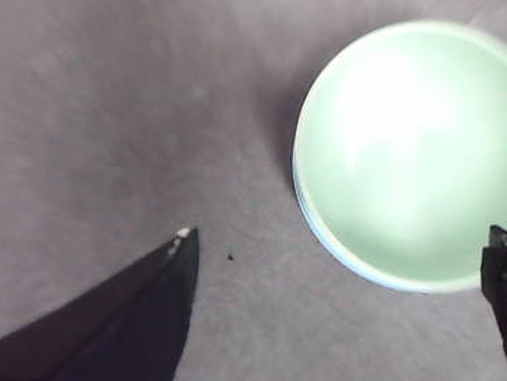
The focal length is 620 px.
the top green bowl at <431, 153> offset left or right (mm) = right by 57
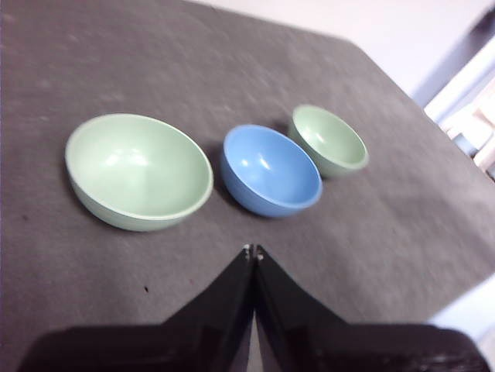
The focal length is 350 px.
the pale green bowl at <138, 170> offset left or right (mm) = left by 130
